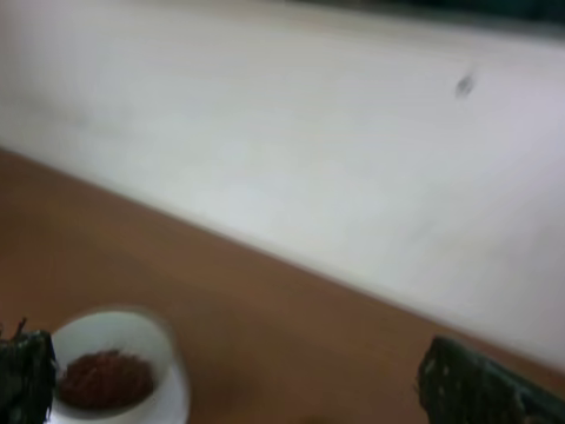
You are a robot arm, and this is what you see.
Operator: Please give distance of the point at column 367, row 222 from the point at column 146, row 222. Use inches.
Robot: 15.5 in
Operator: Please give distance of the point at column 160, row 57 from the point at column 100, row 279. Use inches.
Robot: 14.6 in
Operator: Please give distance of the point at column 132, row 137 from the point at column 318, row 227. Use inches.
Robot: 15.2 in
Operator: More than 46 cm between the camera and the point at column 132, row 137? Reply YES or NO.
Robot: YES
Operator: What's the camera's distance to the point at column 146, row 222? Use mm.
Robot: 692 mm
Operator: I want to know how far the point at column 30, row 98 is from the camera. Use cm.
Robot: 76.0 cm
